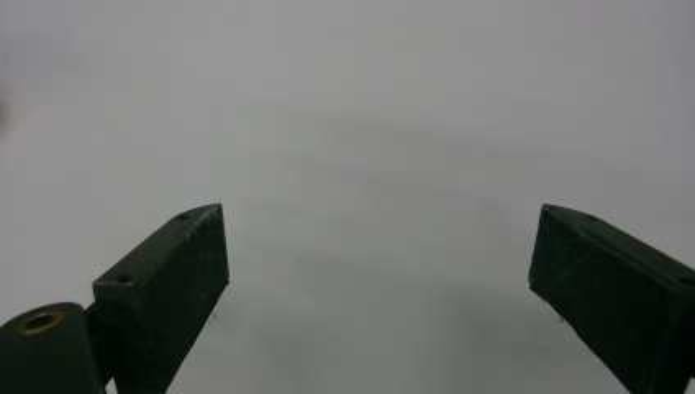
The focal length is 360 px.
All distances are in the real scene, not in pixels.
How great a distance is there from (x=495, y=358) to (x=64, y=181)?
0.579ft

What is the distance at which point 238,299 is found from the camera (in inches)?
4.70

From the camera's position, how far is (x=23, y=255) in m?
0.129

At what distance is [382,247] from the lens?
0.421 ft

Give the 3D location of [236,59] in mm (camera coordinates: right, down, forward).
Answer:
(-58, -72, 187)

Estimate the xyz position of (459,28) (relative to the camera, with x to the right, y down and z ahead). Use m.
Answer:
(0.063, -0.094, 0.199)

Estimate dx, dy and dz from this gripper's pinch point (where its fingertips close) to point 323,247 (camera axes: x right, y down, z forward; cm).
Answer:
(-1.7, 1.2, 1.6)

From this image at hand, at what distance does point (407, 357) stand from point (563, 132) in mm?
119

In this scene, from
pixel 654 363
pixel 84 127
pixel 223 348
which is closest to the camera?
pixel 654 363

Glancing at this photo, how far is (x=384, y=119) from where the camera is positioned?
0.162 m

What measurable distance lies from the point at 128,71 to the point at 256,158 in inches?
3.77

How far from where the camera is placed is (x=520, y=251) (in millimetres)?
126

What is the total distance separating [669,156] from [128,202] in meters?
0.223

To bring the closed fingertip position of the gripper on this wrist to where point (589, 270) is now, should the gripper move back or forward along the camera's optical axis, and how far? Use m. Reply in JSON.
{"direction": "back", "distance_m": 0.039}

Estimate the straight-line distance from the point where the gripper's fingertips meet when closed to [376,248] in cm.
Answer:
2.0

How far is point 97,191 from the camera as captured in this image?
0.144 m

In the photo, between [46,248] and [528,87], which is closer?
[46,248]

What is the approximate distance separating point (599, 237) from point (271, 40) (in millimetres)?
181

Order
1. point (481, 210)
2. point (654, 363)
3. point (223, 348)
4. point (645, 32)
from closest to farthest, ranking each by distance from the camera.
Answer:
1. point (654, 363)
2. point (223, 348)
3. point (481, 210)
4. point (645, 32)

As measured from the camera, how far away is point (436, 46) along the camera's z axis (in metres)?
0.190

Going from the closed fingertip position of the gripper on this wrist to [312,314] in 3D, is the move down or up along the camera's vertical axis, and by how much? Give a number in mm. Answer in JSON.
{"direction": "down", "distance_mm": 32}

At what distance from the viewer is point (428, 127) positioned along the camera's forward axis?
15.9 centimetres

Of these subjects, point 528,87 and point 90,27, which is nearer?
point 528,87

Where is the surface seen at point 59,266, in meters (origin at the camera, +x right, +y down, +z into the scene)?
(-0.103, 0.025, 0.127)

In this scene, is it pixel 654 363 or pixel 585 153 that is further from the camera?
pixel 585 153

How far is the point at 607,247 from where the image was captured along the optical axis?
0.228 ft

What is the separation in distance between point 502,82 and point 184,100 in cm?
15.5
